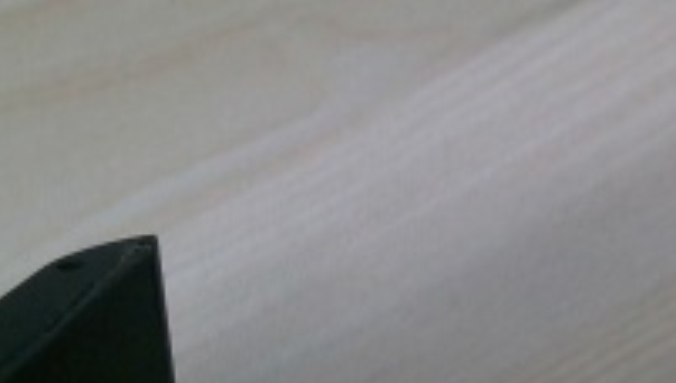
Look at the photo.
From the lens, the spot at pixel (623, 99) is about 5.7 inches away.
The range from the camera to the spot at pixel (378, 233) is 5.6 inches.
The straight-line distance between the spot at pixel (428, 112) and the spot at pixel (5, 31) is 3.9 inches.
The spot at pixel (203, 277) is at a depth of 5.7 inches.
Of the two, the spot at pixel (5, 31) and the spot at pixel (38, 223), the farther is the spot at pixel (5, 31).
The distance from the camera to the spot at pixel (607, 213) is 5.3 inches.
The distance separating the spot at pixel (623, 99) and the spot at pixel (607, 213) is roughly 1.1 inches.
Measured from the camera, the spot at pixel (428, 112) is 6.0 inches away.
